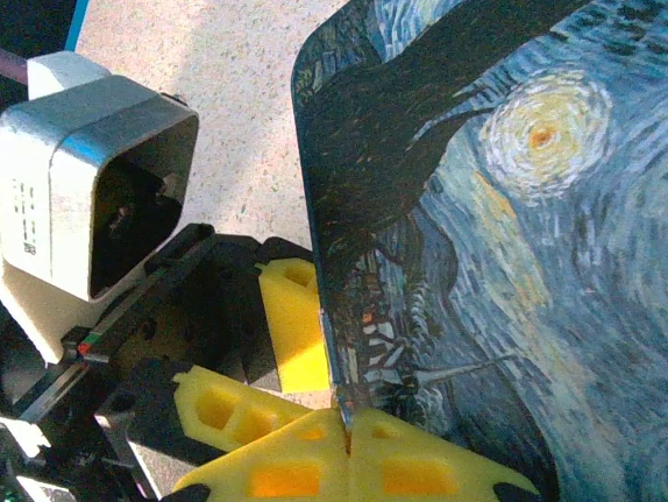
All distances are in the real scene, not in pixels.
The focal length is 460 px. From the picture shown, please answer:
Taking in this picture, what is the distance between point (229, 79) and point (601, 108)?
0.262 meters

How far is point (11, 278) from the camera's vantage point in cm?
10.8

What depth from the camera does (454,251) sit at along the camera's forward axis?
0.091 m

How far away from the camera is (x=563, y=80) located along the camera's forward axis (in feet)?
0.266

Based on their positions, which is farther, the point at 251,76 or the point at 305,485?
the point at 251,76

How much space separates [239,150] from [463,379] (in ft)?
0.741

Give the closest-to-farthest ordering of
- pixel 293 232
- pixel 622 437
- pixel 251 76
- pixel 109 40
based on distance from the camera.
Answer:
pixel 622 437
pixel 293 232
pixel 251 76
pixel 109 40

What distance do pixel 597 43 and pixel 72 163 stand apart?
0.097 m

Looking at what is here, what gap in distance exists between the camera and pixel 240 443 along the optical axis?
0.313ft

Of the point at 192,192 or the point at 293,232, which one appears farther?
the point at 192,192

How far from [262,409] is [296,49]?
213mm

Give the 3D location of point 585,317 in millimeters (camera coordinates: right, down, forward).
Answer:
(41, 11, 73)

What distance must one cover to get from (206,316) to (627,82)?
139 millimetres

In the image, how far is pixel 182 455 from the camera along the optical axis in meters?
0.089

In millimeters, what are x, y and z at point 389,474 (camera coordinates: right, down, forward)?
(9, 35, 70)

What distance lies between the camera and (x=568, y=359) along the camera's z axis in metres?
0.073

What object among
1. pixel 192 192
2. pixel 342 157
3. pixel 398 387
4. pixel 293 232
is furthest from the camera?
pixel 192 192

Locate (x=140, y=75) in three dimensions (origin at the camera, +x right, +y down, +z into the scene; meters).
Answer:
(-0.164, -0.149, 0.390)

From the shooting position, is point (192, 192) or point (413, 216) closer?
point (413, 216)

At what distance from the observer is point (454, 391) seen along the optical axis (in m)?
0.086

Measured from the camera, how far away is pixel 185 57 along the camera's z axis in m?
0.341

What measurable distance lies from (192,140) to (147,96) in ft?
0.048

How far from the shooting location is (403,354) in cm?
9.4
